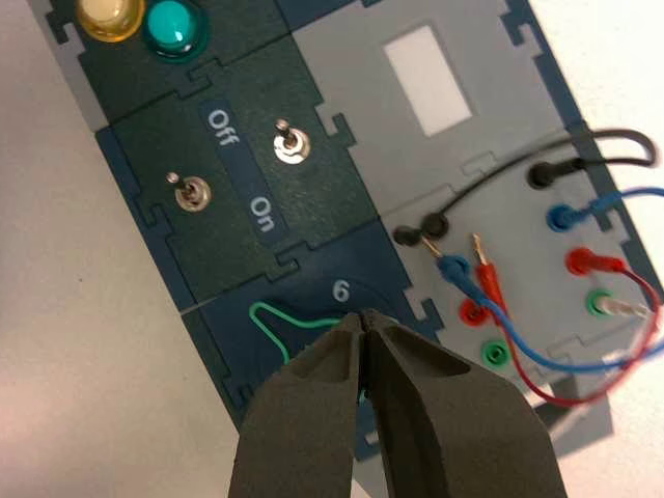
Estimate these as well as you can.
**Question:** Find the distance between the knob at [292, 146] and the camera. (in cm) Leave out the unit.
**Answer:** 21.5

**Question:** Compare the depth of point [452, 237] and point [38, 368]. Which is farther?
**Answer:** point [38, 368]

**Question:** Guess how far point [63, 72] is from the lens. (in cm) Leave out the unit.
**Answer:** 21.9

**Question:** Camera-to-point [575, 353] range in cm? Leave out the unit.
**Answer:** 21.5

